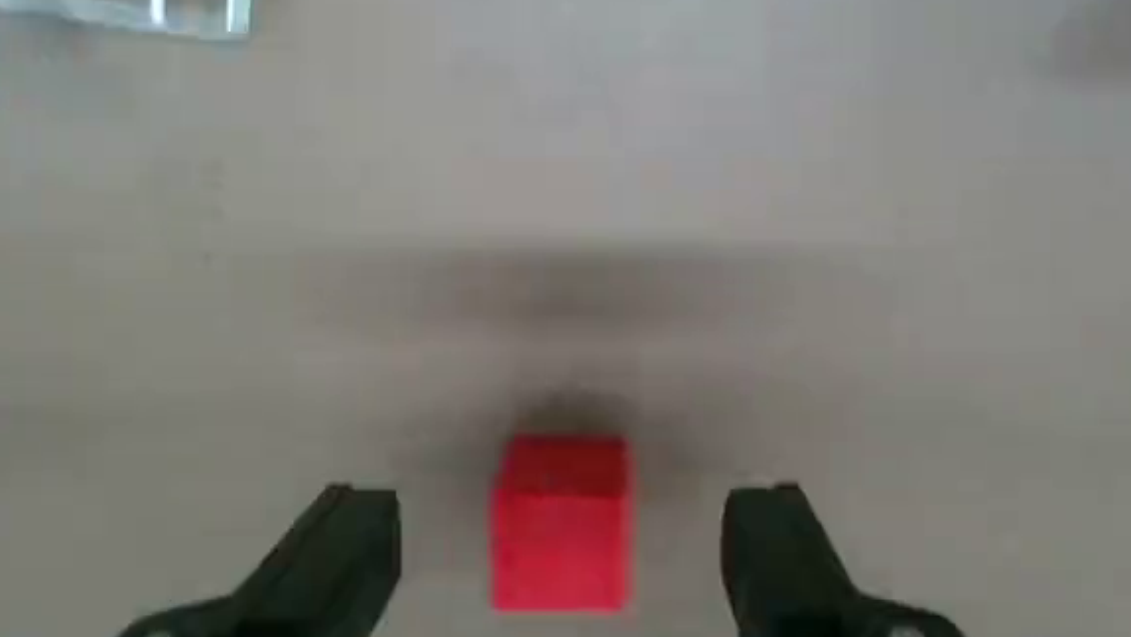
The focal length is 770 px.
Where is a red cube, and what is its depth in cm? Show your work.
Pixel: (562, 488)
Endpoints: (561, 436), (561, 610)
Apparent span = 610 - 436 = 174 px
Physical span ~ 6.3 cm
Distance from the camera = focal length * physical span / apparent span = 770 * 6.3 / 174 = 27.9 cm
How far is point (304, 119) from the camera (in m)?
0.288
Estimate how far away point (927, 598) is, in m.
0.319
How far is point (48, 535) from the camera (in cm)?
31.4
